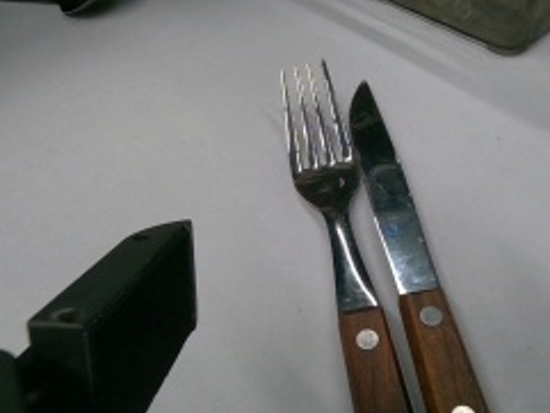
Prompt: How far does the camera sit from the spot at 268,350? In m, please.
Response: 0.142 m

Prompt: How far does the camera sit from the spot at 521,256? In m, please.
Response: 0.144 m

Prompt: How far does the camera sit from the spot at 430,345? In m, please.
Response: 0.124 m

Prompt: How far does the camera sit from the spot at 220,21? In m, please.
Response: 0.269 m

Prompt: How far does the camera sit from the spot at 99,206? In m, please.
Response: 0.193 m

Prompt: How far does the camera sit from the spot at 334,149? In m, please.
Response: 0.189 m

